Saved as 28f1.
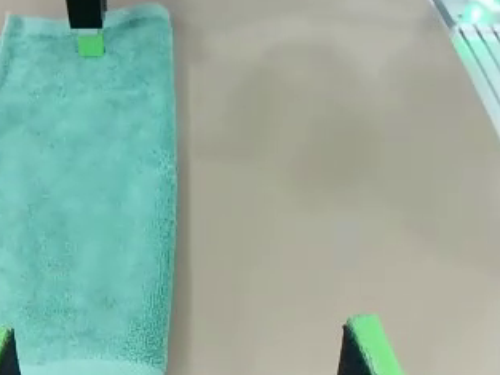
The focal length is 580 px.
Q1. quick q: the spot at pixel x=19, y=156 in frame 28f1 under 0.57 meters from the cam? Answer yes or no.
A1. Yes

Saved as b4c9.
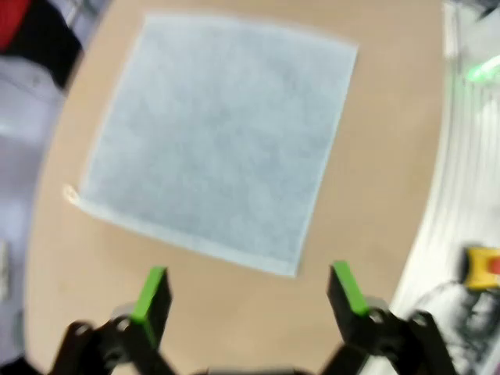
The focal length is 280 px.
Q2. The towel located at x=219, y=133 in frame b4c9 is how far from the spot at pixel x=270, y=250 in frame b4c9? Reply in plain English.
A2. Close to 0.171 meters.

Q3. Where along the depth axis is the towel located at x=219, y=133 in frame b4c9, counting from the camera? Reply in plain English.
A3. Roughly 0.377 meters from the viewpoint.

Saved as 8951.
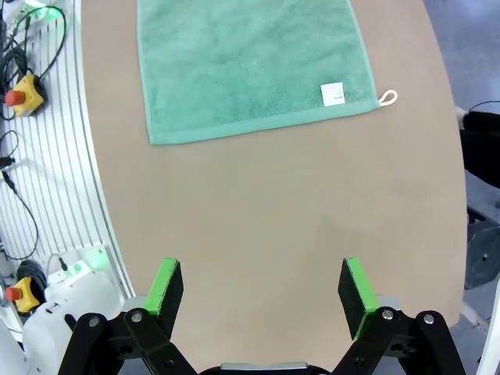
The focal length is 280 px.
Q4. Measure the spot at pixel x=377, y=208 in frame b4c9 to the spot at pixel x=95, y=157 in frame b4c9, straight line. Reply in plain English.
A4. Roughly 0.420 meters in a straight line.

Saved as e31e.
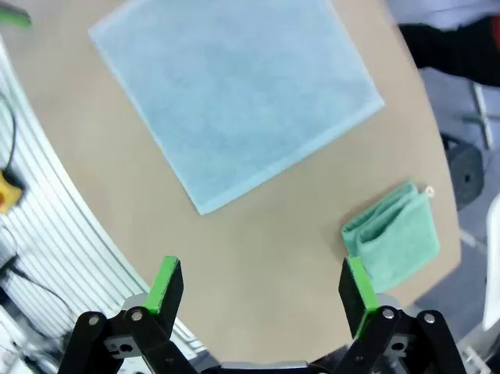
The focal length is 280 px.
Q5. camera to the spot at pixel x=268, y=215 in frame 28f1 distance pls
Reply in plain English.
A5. It's about 0.419 meters away.

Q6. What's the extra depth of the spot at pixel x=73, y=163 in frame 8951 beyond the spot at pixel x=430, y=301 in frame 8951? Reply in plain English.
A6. I'd say 0.131 meters.

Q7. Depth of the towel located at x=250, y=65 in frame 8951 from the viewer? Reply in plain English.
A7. Somewhere near 0.378 meters.

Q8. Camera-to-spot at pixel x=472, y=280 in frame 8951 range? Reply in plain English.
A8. About 0.884 meters.

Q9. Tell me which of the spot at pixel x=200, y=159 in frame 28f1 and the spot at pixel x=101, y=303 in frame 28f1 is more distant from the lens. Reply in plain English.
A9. The spot at pixel x=200, y=159 in frame 28f1.

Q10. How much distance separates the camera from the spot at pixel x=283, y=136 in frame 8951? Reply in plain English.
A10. Its depth is about 0.393 meters.

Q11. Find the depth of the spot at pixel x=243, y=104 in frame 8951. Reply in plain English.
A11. The depth is 0.387 meters.

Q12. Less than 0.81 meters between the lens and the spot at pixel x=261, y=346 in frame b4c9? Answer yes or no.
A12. Yes

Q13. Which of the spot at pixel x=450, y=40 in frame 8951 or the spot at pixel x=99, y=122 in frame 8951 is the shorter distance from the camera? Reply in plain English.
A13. Looks like the spot at pixel x=99, y=122 in frame 8951.

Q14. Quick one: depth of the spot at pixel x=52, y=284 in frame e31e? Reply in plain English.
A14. Estimated at 0.577 meters.

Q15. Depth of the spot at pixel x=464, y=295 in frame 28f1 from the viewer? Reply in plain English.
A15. It's 0.393 meters away.

